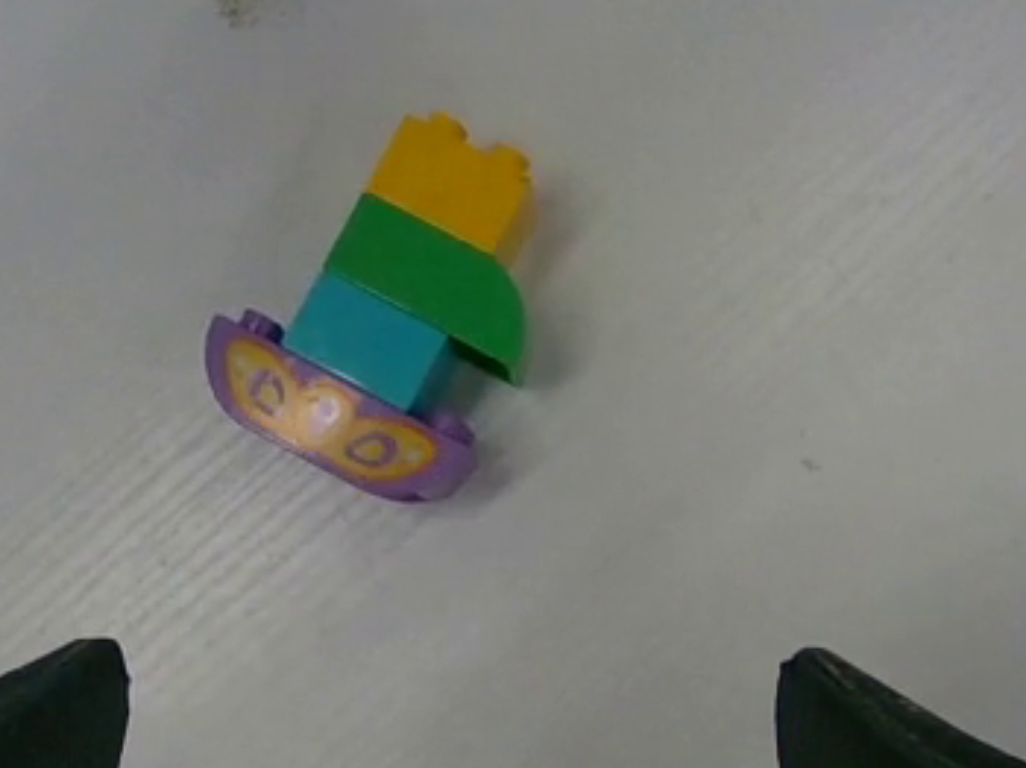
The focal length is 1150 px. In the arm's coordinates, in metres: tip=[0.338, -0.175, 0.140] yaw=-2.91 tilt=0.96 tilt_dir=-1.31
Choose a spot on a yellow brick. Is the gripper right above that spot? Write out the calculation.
Yellow brick: at (458, 186)
Spot straight below the gripper: (486, 649)
Gap right in the image ≈ -0.004 m
Gap up in the image ≈ 0.099 m
Image right, in the arm's axes = (cos(yaw), sin(yaw)) = (cos(-2.91), sin(-2.91)) = (-0.973, -0.230)
Image up, in the arm's axes = (-sin(yaw), cos(yaw)) = (0.230, -0.973)
Move = gap right × image right + gap up × image up = -0.004 × (-0.973, -0.230) + 0.099 × (0.230, -0.973) = (0.027, -0.095) m
New position = tip + move = (0.338, -0.175) + (0.027, -0.095) = (0.365, -0.270) m
Length of the move = √(0.027² + (-0.095)²) = 0.099 m
Lined up (within 0.02 m)? 0.099 ≥ 0.02, so no
